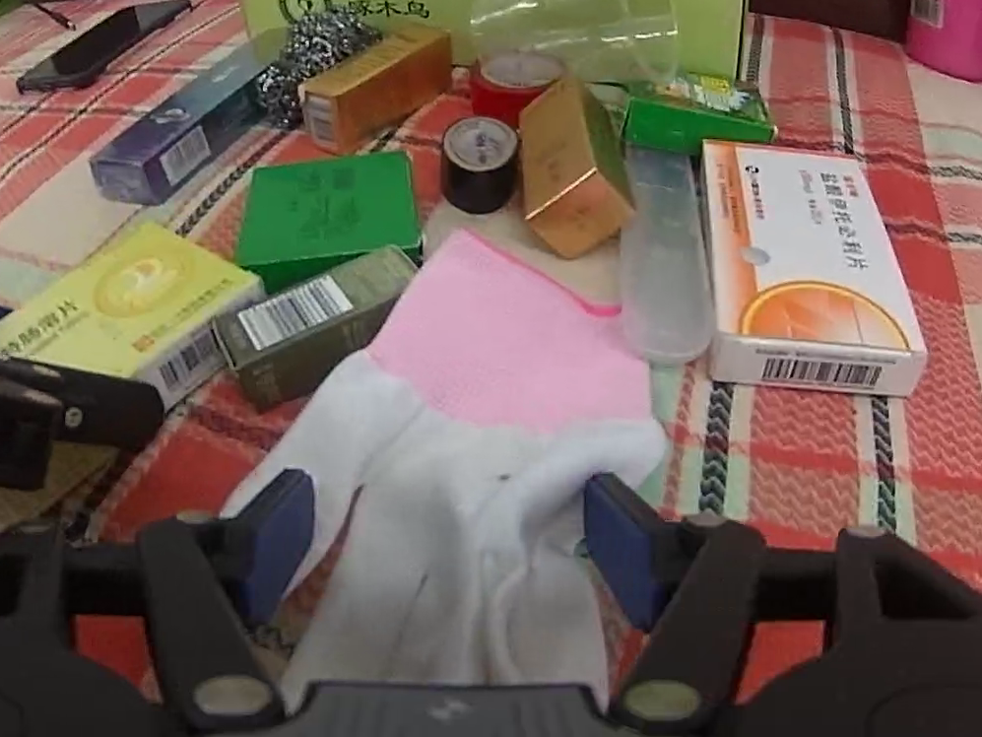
Question: Would the brown box near column 572, row 160 go between two walls 70 mm apart?
[A] Yes
[B] No
Answer: [A] Yes

Question: Looking at this photo, what's the depth of the orange-printed medicine box near column 814, row 306?
[A] 34 mm
[B] 109 mm
[C] 61 mm
[D] 196 mm
Answer: [D] 196 mm

Question: Which sits in front relative to the camera, the brown box near column 572, row 160 or the pink cloth near column 485, row 333?
[A] the brown box
[B] the pink cloth
Answer: [B] the pink cloth

Question: Can you measure the orange-printed medicine box near column 814, row 306 to the pink cloth near column 485, row 333?
[A] 97 mm
[B] 935 mm
[C] 440 mm
[D] 207 mm
Answer: [A] 97 mm

